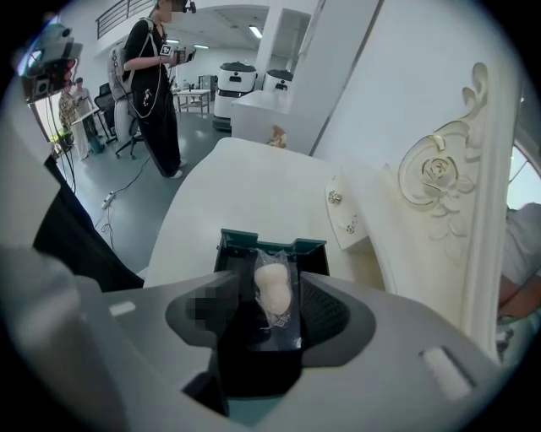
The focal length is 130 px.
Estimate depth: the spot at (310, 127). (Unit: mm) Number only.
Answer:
724
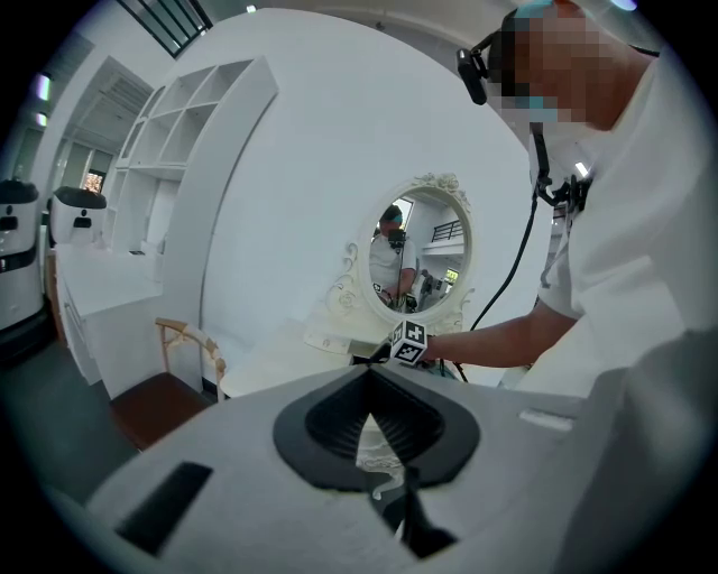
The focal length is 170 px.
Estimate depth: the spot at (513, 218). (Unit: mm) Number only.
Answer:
721
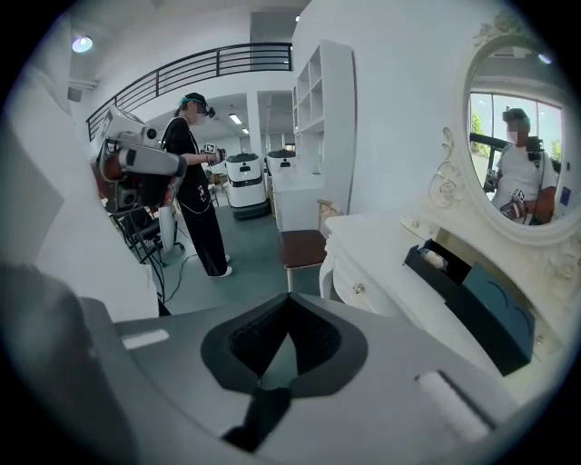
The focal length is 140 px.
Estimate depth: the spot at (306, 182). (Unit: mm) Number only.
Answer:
1207
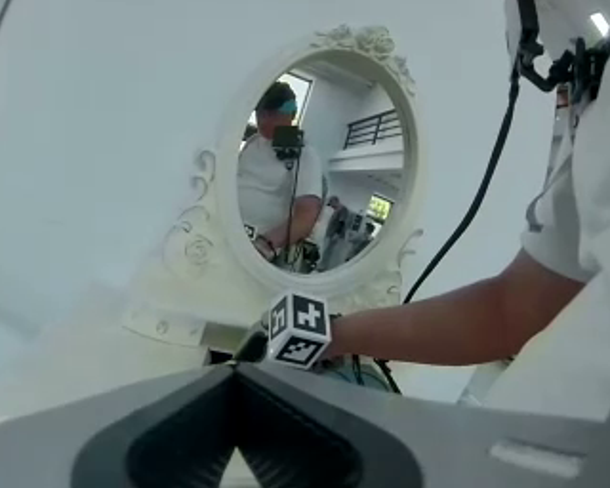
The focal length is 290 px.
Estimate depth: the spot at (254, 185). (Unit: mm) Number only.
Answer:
672
